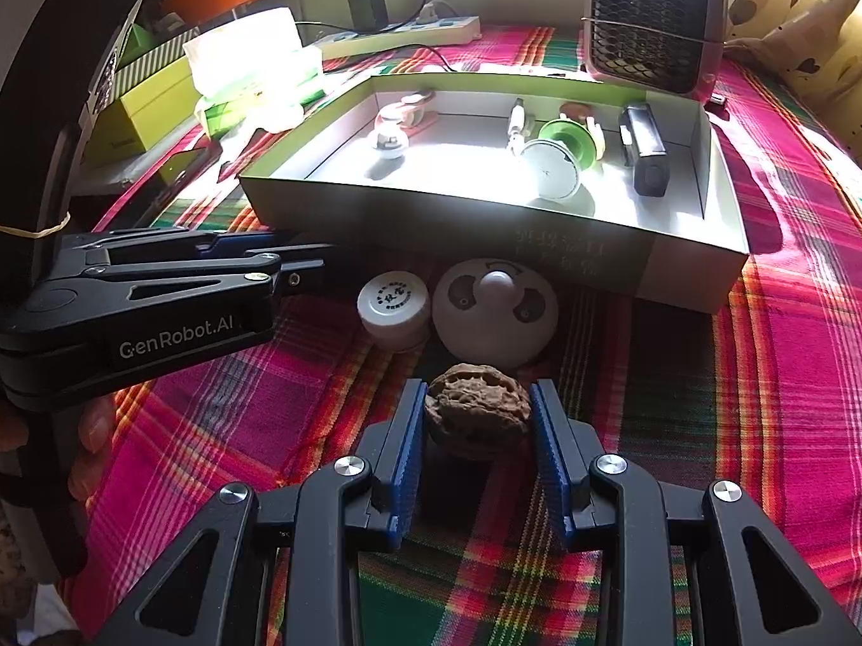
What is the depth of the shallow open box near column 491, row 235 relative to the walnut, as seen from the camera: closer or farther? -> Farther
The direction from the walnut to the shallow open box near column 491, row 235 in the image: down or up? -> Up
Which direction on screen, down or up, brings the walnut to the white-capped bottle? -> Up
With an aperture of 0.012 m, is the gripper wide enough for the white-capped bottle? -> No
